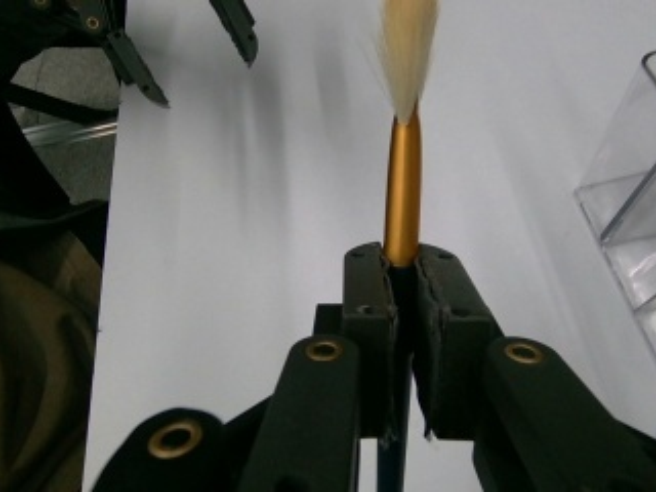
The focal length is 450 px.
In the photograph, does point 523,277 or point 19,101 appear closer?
point 523,277

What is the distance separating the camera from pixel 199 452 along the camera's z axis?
2.14 inches

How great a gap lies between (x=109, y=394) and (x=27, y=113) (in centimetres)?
133.7

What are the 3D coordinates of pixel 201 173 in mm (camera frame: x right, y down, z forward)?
(-94, -54, 338)

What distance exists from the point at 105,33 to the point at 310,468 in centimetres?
24.7

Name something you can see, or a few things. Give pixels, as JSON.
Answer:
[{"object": "pale bristles", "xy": [406, 52]}]

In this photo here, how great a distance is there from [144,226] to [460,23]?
0.968 feet

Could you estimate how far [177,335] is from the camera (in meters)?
0.281

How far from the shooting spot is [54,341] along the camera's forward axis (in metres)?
0.382

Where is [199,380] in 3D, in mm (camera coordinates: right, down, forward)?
(-75, 79, 265)

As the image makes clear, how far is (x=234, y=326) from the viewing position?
276 mm

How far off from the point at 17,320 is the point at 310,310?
269mm

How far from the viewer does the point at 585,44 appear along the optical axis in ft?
1.067

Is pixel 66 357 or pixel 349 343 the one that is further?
pixel 66 357

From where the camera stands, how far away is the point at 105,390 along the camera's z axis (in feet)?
0.899

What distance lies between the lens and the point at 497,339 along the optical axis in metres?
0.071

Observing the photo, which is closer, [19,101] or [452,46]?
[452,46]

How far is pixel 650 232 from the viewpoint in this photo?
203 mm
